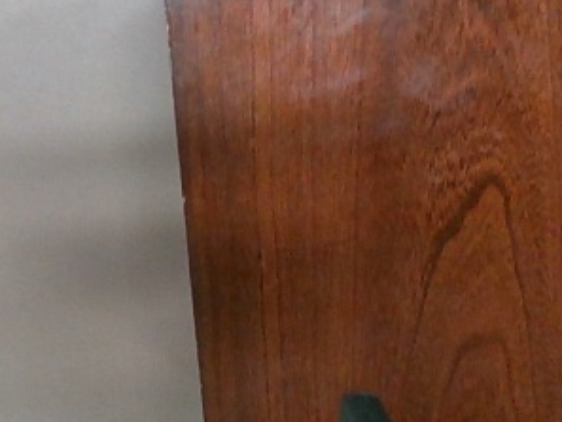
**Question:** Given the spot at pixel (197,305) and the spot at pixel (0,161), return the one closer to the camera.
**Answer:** the spot at pixel (197,305)

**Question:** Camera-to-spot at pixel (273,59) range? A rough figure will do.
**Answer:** about 354 millimeters

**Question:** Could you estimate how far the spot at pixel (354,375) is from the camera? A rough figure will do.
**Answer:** about 413 millimeters

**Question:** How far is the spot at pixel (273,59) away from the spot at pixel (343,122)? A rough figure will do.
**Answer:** about 47 millimeters

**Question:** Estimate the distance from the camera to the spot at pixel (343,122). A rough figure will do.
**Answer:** about 369 millimeters

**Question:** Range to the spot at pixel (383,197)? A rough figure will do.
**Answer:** about 384 millimeters

